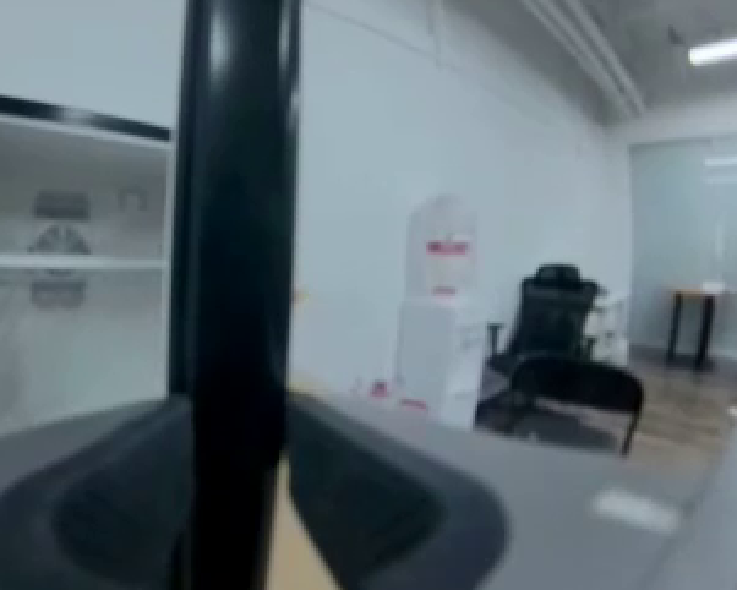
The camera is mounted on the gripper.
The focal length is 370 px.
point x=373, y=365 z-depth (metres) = 1.814
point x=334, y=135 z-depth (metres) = 1.491
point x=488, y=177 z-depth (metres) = 2.392
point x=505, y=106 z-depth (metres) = 2.548
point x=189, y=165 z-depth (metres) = 0.088
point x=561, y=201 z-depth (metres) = 3.316
